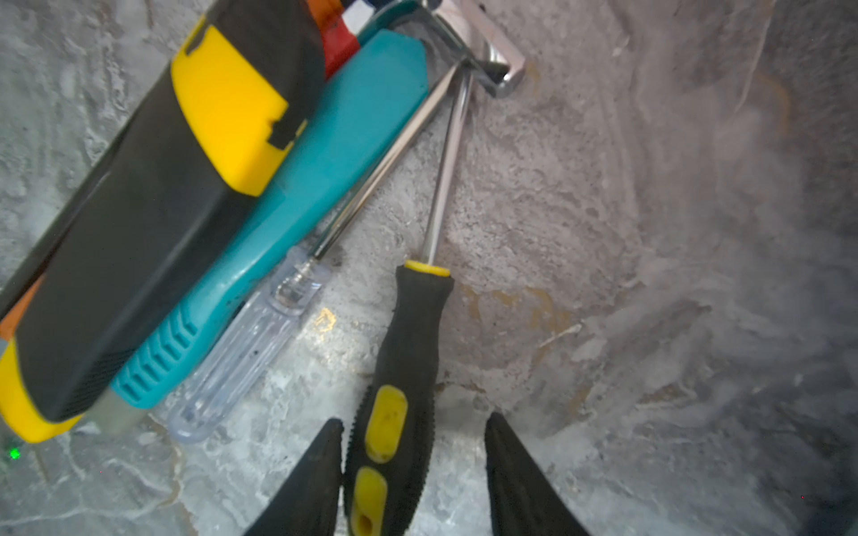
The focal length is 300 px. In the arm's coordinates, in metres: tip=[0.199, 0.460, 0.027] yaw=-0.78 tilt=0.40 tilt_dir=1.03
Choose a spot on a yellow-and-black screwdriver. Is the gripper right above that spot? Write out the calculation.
Yellow-and-black screwdriver: pixel (389, 454)
Where the gripper would land: (404, 433)
Offset right in the picture ≈ -0.003 m
Offset up in the picture ≈ 0.006 m, ignoring height (the point only appears below the landing spot because of the viewpoint)
Picture right, in the arm's axes = (cos(yaw), sin(yaw)) = (cos(-0.78), sin(-0.78)) = (0.711, -0.703)
Picture up, in the arm's axes = (-sin(yaw), cos(yaw)) = (0.703, 0.711)
Move = offset right × picture right + offset up × picture up = -0.003 × (0.711, -0.703) + 0.006 × (0.703, 0.711) = (0.002, 0.006) m
Target = tip + move = (0.199, 0.460) + (0.002, 0.006) = (0.201, 0.466) m
Distance to move = √(0.002² + 0.006²) = 0.006 m
Lined up (within 0.02 m)? 0.006 < 0.02, so yes
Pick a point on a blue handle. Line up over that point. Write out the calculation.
Blue handle: pixel (376, 90)
Where the gripper would land: (404, 433)
Offset right in the picture ≈ -0.007 m
Offset up in the picture ≈ 0.098 m
Picture right, in the arm's axes = (cos(yaw), sin(yaw)) = (cos(-0.78), sin(-0.78)) = (0.711, -0.703)
Picture up, in the arm's axes = (-sin(yaw), cos(yaw)) = (0.703, 0.711)
Move = offset right × picture right + offset up × picture up = -0.007 × (0.711, -0.703) + 0.098 × (0.703, 0.711) = (0.064, 0.075) m
Target = tip + move = (0.199, 0.460) + (0.064, 0.075) = (0.263, 0.535) m
Distance to move = √(0.064² + 0.075²) = 0.099 m
Lined up already (within 0.02 m)? 0.099 ≥ 0.02, so no
